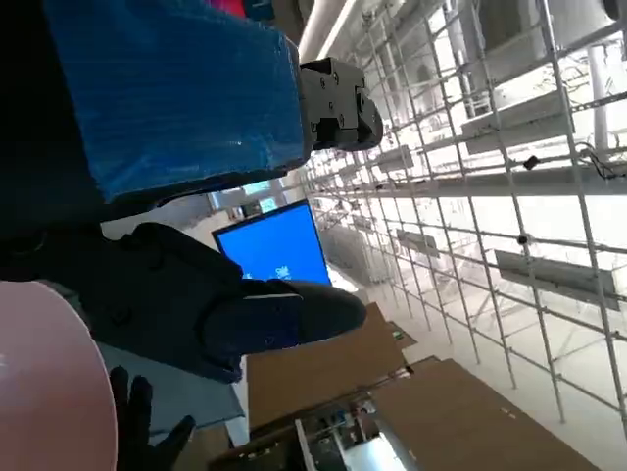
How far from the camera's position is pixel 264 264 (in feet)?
4.464

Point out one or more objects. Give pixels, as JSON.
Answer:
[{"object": "bowl", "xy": [49, 384]}]

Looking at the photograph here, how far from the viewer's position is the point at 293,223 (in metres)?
1.346

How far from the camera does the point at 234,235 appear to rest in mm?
1304
